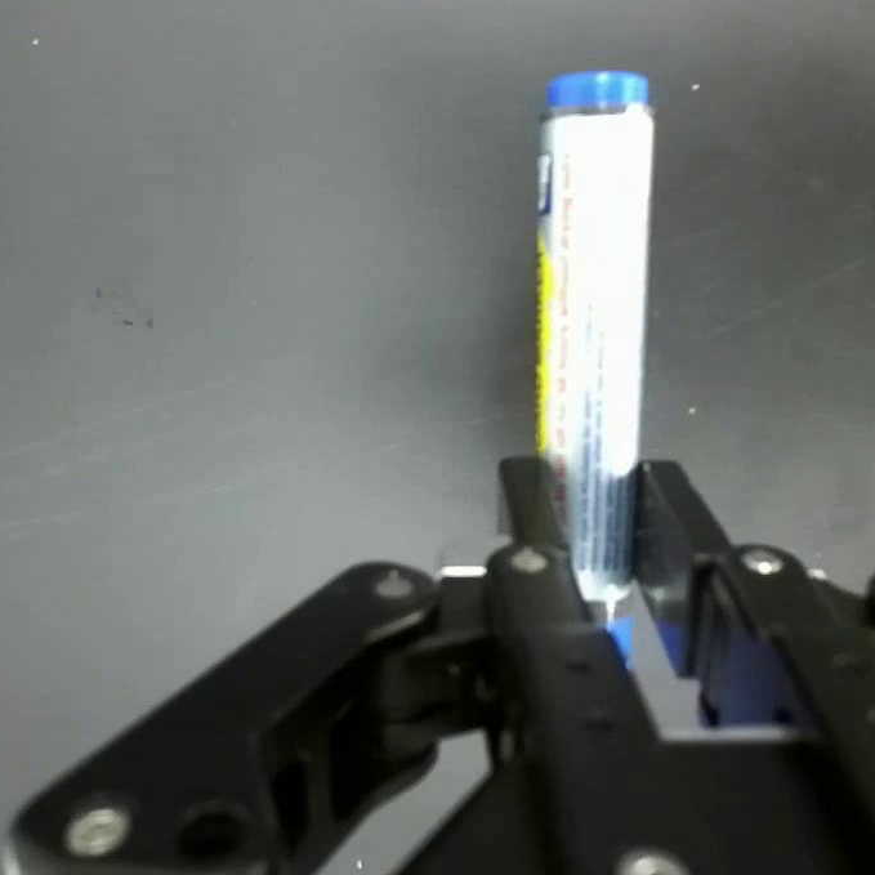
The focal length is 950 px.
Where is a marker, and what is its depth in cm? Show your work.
Position in the image: (596, 123)
Edges: (538, 342), (641, 347)
Apparent size = √((641 − 538)² + (347 − 342)²) = 103 px
True size ≈ 1.7 cm
Distance from the camera = focal length × true size / apparent size = 950 × 1.7 / 103 = 15.7 cm
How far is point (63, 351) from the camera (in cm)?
28.4
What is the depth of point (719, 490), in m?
0.278
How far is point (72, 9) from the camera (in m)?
0.262
